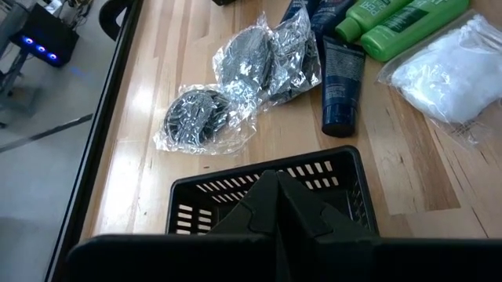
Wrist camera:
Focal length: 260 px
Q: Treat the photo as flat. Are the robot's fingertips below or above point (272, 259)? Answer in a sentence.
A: The robot's fingertips appear above point (272, 259) in the photo.
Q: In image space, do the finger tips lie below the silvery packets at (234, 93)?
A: Yes.
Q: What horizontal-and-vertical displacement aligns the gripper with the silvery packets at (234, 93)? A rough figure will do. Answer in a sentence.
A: The alignment correction needed for the silvery packets at (234, 93) in the end effector's frame is 3 centimeters to the left and 1 centimeter up.
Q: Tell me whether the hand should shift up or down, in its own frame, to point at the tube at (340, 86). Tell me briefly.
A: Go up.
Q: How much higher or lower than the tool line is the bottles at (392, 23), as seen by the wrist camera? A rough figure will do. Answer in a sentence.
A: In the end effector frame, the vertical misalignment between the approach axis and the bottles at (392, 23) is 8 centimeters up.
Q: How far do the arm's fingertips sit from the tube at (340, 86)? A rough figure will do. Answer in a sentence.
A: Measured from the fingertips, the tube at (340, 86) is 14 centimeters away.
